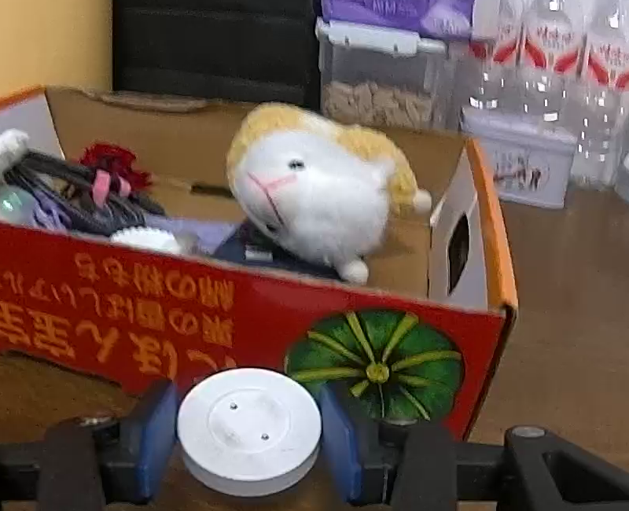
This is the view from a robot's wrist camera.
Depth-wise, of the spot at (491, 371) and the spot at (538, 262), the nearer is the spot at (491, 371).
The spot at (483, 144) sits 47.2 centimeters from the camera.
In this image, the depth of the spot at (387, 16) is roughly 44.5 centimeters.
